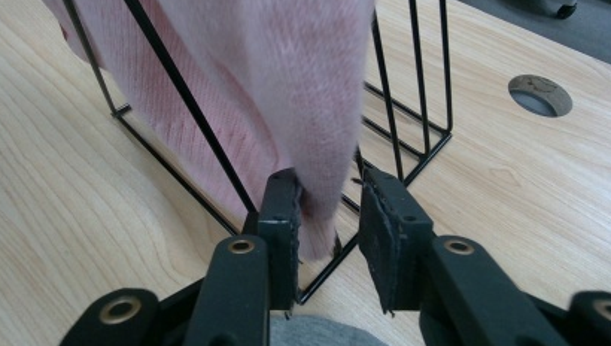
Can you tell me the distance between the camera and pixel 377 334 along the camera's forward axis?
163 mm

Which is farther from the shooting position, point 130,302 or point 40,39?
point 40,39

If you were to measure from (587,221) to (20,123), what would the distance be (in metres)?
0.390

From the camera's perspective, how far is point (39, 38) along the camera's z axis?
0.931ft

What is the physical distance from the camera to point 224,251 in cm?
6.6

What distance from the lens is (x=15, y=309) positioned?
0.533 ft

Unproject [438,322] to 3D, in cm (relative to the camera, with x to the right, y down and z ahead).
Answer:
(2.6, 3.0, 6.4)

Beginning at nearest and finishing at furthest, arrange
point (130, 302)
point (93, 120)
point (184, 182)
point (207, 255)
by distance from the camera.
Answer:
1. point (130, 302)
2. point (207, 255)
3. point (184, 182)
4. point (93, 120)

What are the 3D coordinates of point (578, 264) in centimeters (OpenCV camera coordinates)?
(15.8, 5.3, 18.8)

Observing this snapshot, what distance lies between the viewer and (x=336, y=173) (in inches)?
3.53

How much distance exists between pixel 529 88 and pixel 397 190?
26.6 cm

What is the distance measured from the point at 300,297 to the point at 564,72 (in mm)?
300

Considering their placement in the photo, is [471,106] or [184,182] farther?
[471,106]

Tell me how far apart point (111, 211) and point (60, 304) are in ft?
0.180

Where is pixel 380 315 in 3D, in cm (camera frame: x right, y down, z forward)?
(3.9, 7.4, 16.8)

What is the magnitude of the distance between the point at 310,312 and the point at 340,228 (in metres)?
0.050

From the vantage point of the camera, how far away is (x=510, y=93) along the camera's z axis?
27.1 cm

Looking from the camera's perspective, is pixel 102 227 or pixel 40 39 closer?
pixel 102 227

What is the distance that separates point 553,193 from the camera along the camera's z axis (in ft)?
0.703

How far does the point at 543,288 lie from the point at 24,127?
13.77 inches

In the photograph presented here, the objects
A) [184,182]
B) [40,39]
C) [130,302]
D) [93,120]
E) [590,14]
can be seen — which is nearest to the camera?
[130,302]

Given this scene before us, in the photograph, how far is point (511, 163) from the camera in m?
0.226

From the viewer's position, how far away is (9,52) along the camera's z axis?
271mm
